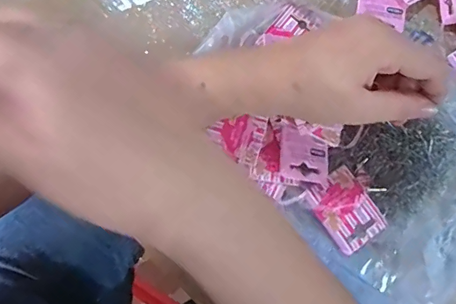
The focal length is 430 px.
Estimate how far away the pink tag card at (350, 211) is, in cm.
35.7
